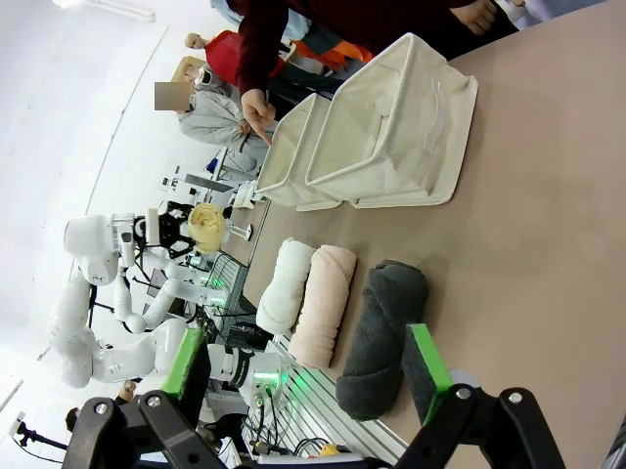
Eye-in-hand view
I'd like the real length of the pink towel at x=311, y=346, please. Give it in mm. Just the number. 214
What's the actual width across the pink towel at x=311, y=346 in mm? Just the number. 70
What is the true 3D distance from the pink towel at x=311, y=346 to the dark grey towel at x=396, y=288 in mm? Just the number. 231
